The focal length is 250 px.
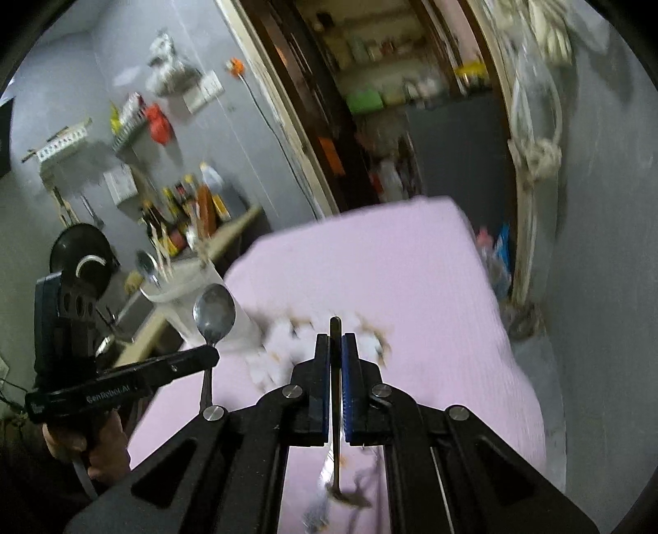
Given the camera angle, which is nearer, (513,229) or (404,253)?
(404,253)

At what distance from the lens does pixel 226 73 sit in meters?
0.572

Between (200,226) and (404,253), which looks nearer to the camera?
(404,253)

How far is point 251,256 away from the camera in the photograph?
0.529m

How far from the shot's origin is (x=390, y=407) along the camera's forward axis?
0.070 meters

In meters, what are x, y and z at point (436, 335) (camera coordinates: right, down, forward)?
(0.107, 0.059, 0.238)

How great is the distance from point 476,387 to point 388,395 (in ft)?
0.503

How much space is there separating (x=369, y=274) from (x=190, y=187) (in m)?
0.912

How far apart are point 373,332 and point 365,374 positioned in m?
0.187

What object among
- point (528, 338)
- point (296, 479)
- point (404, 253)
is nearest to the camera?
point (296, 479)

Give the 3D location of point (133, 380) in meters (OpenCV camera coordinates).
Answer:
(-0.128, 0.067, 0.116)

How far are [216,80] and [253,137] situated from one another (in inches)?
10.48

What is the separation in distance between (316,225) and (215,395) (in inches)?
14.87

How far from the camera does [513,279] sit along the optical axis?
88.6 centimetres

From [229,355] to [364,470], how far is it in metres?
0.248

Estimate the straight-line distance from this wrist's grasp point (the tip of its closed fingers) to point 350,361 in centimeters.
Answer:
3.3

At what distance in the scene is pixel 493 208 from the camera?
3.336 feet

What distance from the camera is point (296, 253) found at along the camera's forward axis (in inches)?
18.07

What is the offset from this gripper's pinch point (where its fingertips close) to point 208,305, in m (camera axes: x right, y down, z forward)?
(-0.102, -0.013, 0.062)

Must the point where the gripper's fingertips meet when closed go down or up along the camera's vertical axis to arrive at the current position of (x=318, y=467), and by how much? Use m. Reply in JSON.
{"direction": "down", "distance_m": 0.123}

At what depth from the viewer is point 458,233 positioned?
350mm

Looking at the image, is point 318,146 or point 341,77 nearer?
point 318,146

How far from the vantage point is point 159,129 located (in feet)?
2.205

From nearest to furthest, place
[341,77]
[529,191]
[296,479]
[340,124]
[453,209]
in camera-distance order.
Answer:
[296,479]
[453,209]
[529,191]
[340,124]
[341,77]

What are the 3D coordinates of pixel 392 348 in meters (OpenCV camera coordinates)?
(0.063, 0.074, 0.248)

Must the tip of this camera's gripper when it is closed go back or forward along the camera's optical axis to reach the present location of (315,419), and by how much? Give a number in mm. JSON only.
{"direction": "back", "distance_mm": 60}

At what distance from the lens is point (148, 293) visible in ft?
1.059
